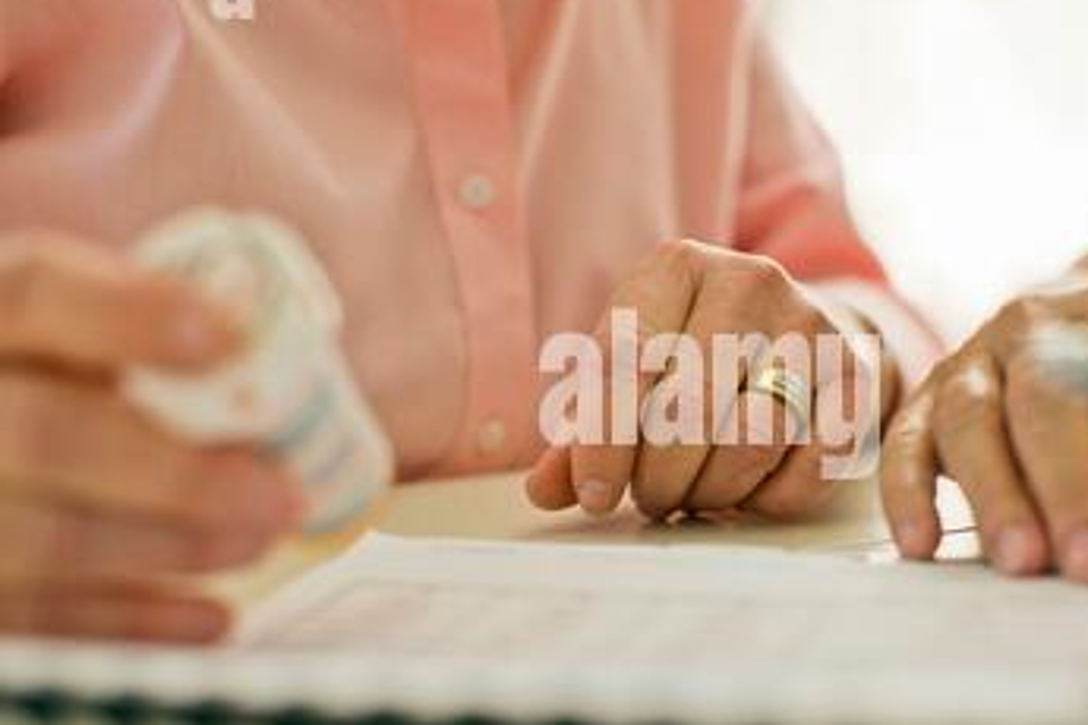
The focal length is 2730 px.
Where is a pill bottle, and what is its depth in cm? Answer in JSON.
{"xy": [269, 367], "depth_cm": 64.7}
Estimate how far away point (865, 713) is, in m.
0.647
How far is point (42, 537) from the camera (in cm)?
69.4
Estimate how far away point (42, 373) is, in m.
0.675
